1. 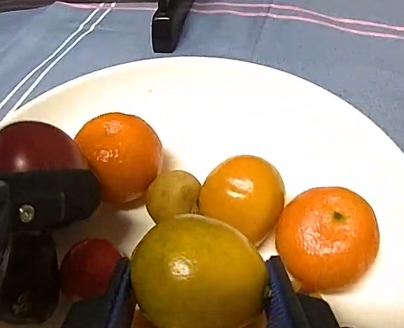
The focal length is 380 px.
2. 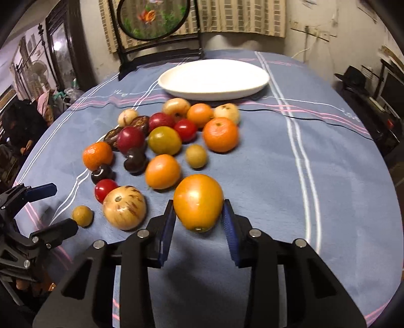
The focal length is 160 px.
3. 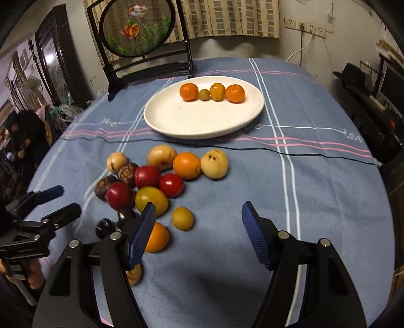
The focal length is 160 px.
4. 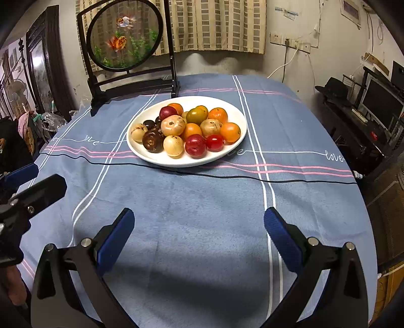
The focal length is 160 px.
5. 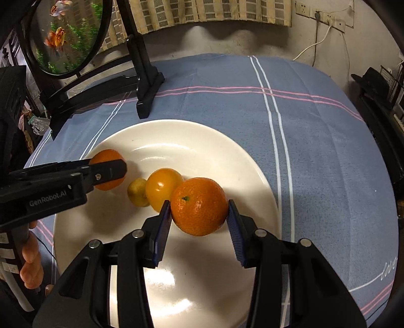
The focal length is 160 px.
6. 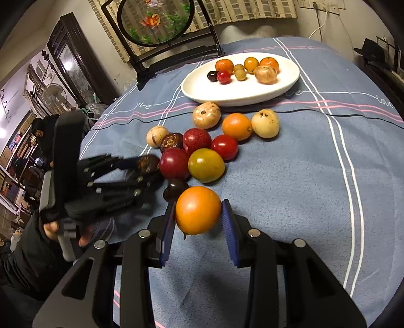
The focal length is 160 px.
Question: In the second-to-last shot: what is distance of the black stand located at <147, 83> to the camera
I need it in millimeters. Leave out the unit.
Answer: 256

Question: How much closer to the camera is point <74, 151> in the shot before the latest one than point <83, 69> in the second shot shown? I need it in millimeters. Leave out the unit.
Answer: 796

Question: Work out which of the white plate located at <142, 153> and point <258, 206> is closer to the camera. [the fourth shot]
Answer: point <258, 206>

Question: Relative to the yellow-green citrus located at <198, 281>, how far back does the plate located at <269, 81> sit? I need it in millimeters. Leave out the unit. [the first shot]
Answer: 107

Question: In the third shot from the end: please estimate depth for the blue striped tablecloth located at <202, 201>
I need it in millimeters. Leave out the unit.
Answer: 223

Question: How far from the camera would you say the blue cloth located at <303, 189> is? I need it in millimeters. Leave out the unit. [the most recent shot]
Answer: 132

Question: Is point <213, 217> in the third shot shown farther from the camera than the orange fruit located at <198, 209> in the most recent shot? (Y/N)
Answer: Y

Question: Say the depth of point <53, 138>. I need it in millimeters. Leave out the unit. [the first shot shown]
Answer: 136

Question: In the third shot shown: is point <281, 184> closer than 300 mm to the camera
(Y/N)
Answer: Y

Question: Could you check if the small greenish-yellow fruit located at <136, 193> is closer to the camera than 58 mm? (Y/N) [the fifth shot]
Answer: N

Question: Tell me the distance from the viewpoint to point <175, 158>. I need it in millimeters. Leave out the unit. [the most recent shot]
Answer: 182

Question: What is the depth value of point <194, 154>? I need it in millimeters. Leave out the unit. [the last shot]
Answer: 172

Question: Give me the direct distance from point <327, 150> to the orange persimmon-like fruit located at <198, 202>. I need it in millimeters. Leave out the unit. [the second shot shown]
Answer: 203

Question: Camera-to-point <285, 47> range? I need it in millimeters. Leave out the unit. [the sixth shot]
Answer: 337

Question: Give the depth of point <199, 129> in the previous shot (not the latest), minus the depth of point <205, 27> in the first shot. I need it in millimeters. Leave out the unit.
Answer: -135

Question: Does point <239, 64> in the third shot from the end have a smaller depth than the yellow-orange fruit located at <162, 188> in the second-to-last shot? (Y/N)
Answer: N

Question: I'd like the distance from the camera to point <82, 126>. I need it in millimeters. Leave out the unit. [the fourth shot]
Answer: 420

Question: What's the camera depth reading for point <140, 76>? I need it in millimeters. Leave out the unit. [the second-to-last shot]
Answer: 238

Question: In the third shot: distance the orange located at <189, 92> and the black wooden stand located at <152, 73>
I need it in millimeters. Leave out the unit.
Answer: 289

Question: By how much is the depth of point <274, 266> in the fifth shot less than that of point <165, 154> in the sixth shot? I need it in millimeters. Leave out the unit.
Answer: 139

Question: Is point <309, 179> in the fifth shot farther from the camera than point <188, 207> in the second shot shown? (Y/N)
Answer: Y

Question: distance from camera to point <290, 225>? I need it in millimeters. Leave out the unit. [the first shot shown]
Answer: 150

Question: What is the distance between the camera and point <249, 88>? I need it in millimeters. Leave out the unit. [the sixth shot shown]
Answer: 266

